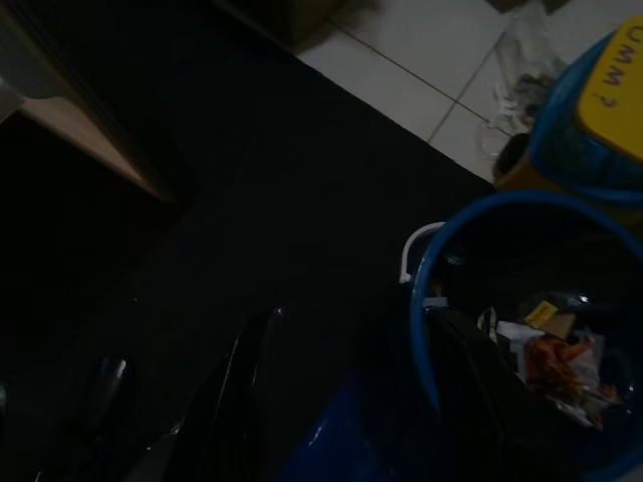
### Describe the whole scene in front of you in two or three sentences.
I'm looking down in dim light at a dark surface, with pale floor tiles at the top. On the right is a round blue bucket with a white handle and some crumpled litter inside, and next to it are another blue container with a yellow part and some clear plastic. Dark, shiny shapes show along the bottom left.

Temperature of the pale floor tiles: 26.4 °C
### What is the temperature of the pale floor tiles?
The pale floor tiles are at 26.4 °C.

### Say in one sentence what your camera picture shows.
It shows a dim view from above of a blue bucket holding some rubbish, beside a dark surface and a pale tiled floor.

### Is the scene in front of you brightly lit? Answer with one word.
No

### Would you say the spot at 160,267 or the blue bucket at 522,332 is farther from the camera?
the spot at 160,267

